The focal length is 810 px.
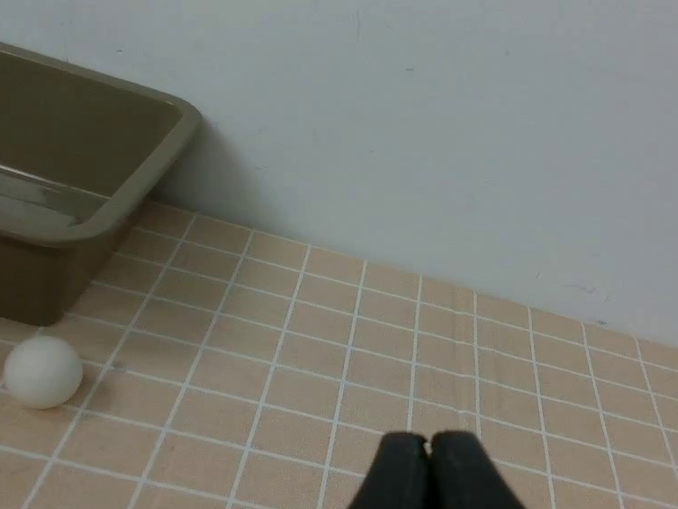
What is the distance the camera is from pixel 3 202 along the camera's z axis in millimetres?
631

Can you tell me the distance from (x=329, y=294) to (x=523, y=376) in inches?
6.32

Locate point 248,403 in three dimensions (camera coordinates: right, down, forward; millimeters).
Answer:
(-56, 93, 513)

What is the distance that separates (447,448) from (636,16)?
0.516m

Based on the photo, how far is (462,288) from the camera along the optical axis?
0.683 m

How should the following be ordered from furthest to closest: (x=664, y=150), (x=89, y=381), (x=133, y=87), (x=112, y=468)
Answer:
(x=133, y=87) → (x=664, y=150) → (x=89, y=381) → (x=112, y=468)

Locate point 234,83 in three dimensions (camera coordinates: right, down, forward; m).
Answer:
(-0.078, -0.129, 0.628)

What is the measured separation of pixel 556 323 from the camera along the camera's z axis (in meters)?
0.672

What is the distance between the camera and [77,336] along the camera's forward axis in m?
0.528

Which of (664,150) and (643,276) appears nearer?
(664,150)

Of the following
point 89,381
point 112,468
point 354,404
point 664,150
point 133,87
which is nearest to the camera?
point 112,468

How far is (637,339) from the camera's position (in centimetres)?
68.1

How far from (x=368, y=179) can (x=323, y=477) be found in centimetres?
26.1

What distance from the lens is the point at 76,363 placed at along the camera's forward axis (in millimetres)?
473

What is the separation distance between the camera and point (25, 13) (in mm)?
630

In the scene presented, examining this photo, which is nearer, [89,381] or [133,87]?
[89,381]

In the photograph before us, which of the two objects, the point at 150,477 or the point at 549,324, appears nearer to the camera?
the point at 150,477

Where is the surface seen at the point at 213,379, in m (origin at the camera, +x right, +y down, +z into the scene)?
(-0.079, 0.080, 0.523)

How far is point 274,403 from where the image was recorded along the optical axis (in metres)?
0.518

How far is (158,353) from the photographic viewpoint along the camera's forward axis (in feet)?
1.743

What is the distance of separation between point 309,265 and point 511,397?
19.4 cm

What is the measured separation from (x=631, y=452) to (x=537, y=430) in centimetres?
7.0

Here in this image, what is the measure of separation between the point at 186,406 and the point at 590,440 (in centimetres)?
27.5
